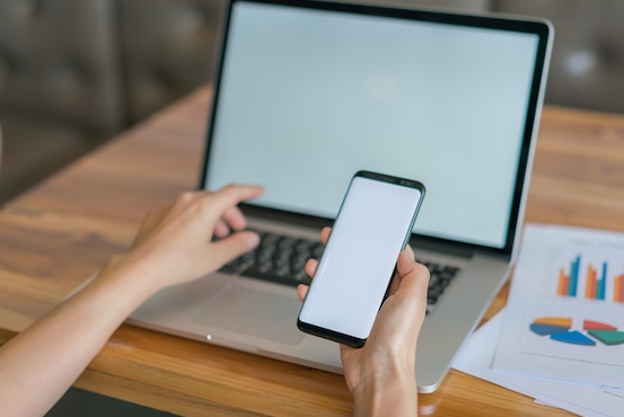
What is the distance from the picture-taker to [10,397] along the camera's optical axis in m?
0.74

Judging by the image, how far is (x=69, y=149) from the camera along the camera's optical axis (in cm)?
202

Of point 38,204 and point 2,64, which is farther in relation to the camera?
point 2,64

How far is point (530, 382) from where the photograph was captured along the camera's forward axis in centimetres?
76

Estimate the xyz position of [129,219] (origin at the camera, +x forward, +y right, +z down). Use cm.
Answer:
(110, -24, 1)

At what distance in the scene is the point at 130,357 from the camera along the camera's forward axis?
2.65 ft

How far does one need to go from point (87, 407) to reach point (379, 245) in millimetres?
571

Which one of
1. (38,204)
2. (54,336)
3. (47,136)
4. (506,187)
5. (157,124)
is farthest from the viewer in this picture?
(47,136)

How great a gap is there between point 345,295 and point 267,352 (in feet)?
0.34

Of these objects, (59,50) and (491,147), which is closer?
(491,147)

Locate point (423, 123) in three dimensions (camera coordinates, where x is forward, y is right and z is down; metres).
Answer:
(1.00, 0.13, -0.10)

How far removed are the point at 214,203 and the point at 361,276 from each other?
25 centimetres

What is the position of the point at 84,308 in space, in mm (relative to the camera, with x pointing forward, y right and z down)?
(810, -218, 95)

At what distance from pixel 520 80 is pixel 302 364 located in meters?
0.41

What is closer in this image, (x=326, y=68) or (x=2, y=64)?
(x=326, y=68)

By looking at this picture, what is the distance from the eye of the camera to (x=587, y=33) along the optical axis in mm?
1813

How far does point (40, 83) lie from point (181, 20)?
18.4 inches

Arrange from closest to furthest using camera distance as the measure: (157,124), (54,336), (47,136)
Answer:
(54,336) → (157,124) → (47,136)

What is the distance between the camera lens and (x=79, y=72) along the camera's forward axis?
89.1 inches

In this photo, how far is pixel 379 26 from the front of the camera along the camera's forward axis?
1.02 m

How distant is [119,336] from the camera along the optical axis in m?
0.84

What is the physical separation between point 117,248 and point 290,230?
21cm

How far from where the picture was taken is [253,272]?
0.93 metres
